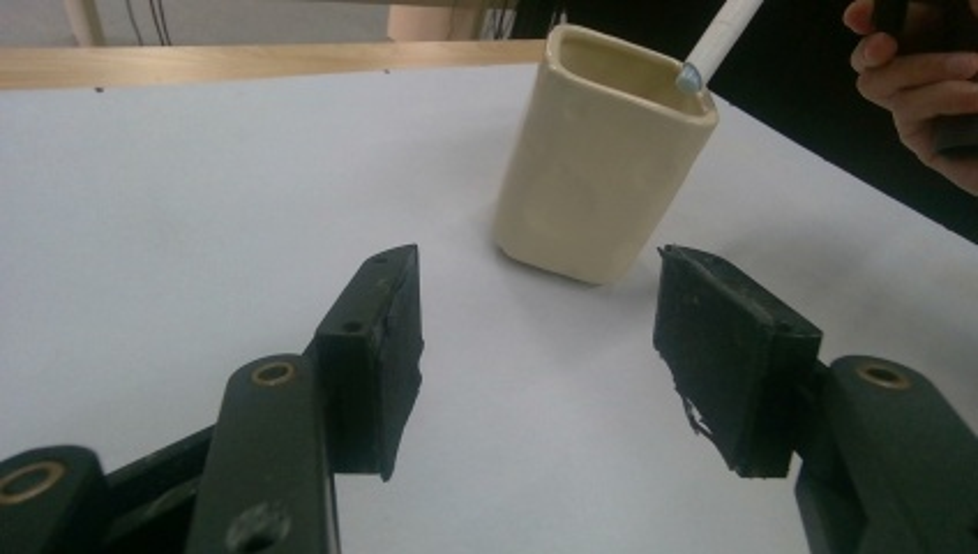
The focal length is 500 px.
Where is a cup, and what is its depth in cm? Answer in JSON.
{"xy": [617, 132], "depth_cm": 21.7}
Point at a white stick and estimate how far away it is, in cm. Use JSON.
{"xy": [706, 47], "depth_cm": 24.8}
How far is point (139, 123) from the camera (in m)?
0.287
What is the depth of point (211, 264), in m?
0.229
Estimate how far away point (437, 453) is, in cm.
19.2
